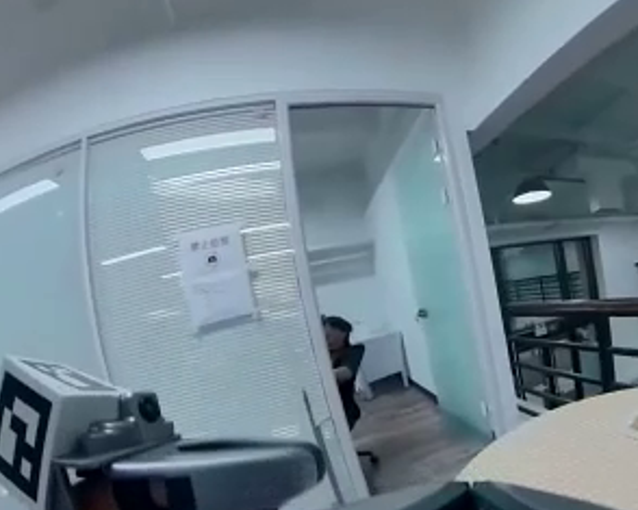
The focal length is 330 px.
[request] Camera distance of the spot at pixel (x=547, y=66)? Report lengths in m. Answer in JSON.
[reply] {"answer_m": 1.23}
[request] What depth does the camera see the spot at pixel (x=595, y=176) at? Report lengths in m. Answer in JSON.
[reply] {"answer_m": 3.67}
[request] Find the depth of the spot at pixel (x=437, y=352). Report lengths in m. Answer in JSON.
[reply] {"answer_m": 2.43}
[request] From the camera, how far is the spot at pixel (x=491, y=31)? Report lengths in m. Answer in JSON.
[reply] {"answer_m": 1.62}
